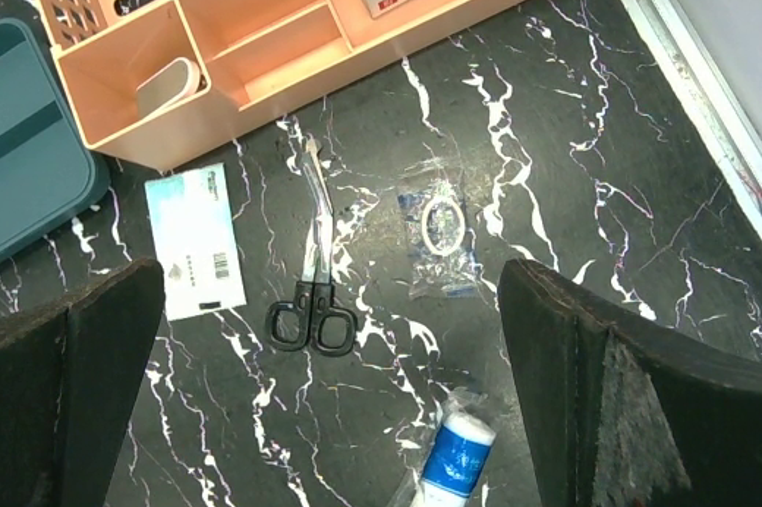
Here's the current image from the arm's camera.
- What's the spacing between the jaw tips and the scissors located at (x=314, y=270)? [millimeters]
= 245
